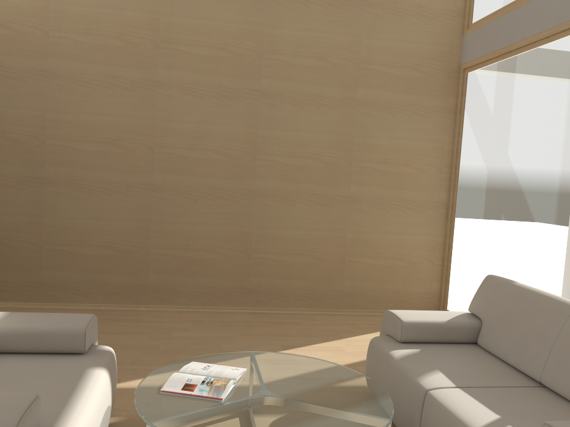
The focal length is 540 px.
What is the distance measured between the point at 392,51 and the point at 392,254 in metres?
2.12

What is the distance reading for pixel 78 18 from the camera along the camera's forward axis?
5.12 metres

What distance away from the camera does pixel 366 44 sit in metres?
5.59

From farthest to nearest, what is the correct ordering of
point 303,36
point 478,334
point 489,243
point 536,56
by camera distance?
point 303,36 → point 489,243 → point 536,56 → point 478,334

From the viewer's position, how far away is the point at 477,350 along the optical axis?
10.7 ft

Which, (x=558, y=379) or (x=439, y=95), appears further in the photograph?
(x=439, y=95)

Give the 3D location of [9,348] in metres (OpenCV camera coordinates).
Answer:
(-1.36, 0.67, 2.68)

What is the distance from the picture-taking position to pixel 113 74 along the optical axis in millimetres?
5206

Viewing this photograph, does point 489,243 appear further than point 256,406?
Yes

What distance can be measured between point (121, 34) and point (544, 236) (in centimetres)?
416

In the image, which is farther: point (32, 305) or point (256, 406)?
point (32, 305)

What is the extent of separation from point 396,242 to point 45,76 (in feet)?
12.5

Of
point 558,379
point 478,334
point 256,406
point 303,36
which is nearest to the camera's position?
point 256,406

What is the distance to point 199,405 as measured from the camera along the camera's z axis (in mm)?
2367

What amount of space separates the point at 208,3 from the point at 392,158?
240 centimetres

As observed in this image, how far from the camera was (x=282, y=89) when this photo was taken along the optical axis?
5.48 meters

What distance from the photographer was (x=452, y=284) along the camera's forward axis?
18.7 ft

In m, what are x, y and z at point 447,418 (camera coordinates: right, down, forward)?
(0.71, 0.90, 2.36)

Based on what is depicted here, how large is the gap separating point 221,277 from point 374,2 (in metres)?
3.20

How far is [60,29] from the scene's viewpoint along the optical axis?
5.10 meters

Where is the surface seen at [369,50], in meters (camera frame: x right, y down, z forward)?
(0.86, -1.67, 5.59)

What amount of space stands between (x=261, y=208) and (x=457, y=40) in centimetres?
272

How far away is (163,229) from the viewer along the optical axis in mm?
5385
